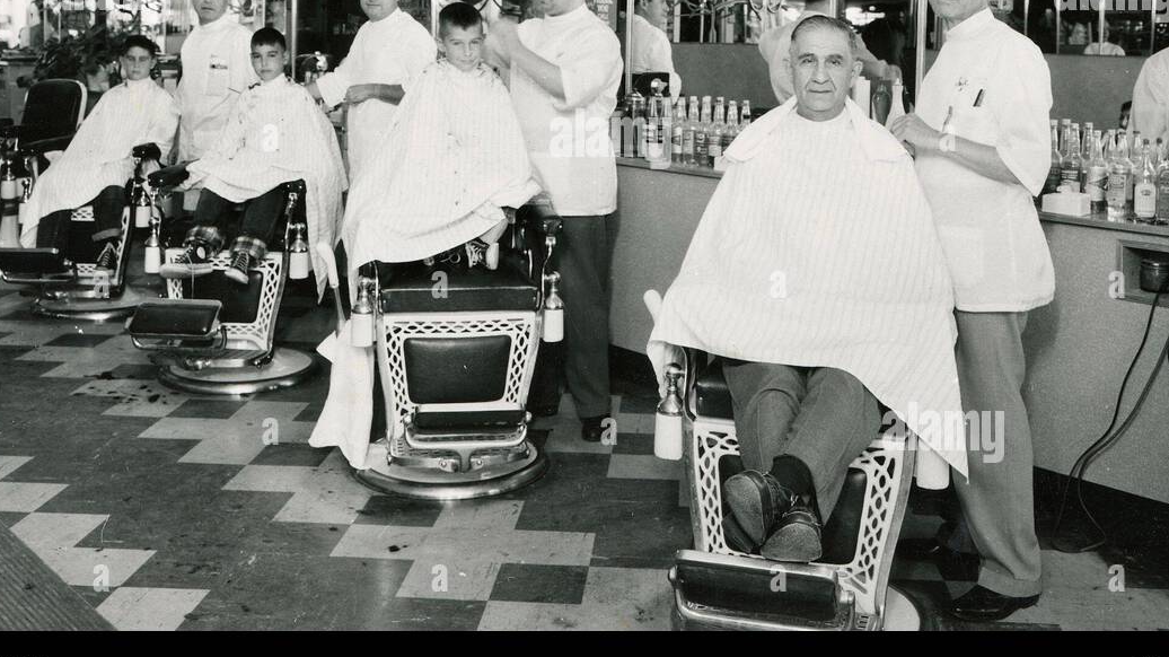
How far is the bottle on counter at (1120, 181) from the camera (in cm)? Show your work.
Endpoints: (1123, 131), (1116, 221)
True size ~ 20.2 cm
Apparent size = sqrt((1123 - 1116)**2 + (221 - 131)**2) = 90 px
Focal length ~ 1260 px
Distance from the camera = focal length * true size / apparent size = 1260 * 20.2 / 90 = 282.8 cm
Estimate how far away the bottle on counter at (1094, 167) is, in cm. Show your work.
Endpoints: (1095, 131), (1094, 213)
True size ~ 18.7 cm
Apparent size = sqrt((1095 - 1094)**2 + (213 - 131)**2) = 82 px
Distance from the camera = focal length * true size / apparent size = 1260 * 18.7 / 82 = 287.3 cm
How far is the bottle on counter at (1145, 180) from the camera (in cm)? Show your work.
Endpoints: (1148, 140), (1144, 221)
True size ~ 17.4 cm
Apparent size = sqrt((1148 - 1144)**2 + (221 - 140)**2) = 81 px
Distance from the camera = focal length * true size / apparent size = 1260 * 17.4 / 81 = 270.7 cm
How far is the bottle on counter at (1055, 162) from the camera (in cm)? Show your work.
Endpoints: (1060, 121), (1050, 193)
True size ~ 17.2 cm
Apparent size = sqrt((1060 - 1050)**2 + (193 - 121)**2) = 73 px
Distance from the camera = focal length * true size / apparent size = 1260 * 17.2 / 73 = 296.9 cm
